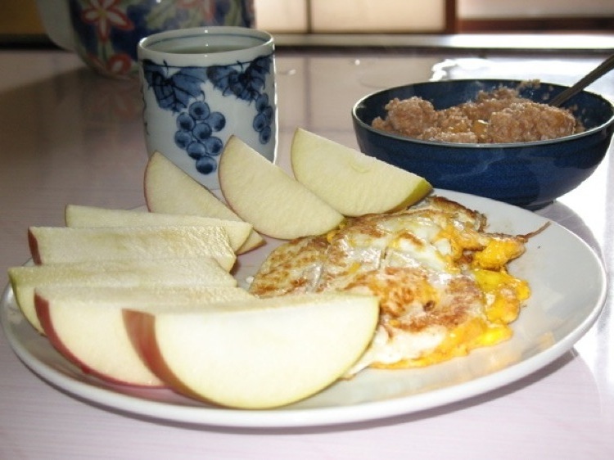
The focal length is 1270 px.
Tell me how far into the scene pixel (x=556, y=123) sits, measured from the camera.
61 cm
How far off is the fried egg located at (x=412, y=280) from the ceramic cup located at (x=207, y=96)?
19 cm
how far is the apple slice located at (x=257, y=347) from the oatmeal located at (x=479, y=119) in real life
23 cm
camera to pixel (x=547, y=316) distance pls
51 cm
The fried egg located at (x=412, y=280) and the oatmeal located at (x=479, y=119): which of them is farther from the lens?
The oatmeal
how much behind the apple slice located at (x=257, y=347) is the ceramic cup located at (x=207, y=96)
19 cm
Depth reading at pixel (x=162, y=249)?
54 cm
Find the real distance, not the image one, between pixel (x=547, y=316) and pixel (x=162, y=249).
16 cm
